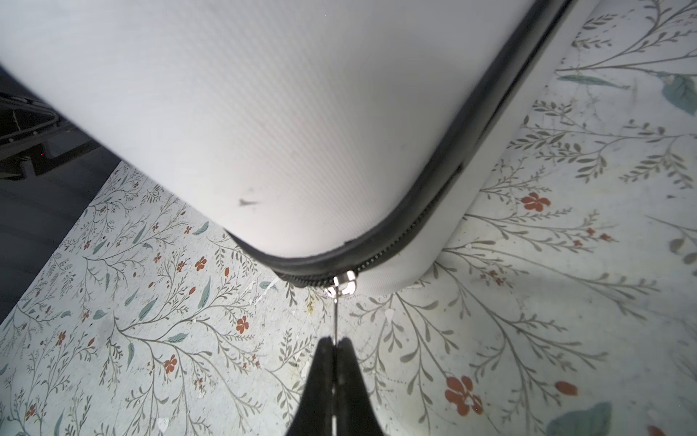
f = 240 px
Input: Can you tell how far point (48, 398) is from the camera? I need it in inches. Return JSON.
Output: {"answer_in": 11.6}
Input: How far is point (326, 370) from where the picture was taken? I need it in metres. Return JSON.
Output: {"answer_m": 0.075}
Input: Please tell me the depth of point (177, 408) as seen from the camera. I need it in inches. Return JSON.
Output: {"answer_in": 8.4}
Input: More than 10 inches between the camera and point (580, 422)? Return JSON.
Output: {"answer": false}
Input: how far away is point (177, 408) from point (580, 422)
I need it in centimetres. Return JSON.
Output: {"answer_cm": 28.3}
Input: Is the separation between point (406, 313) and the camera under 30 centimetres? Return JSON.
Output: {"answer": true}
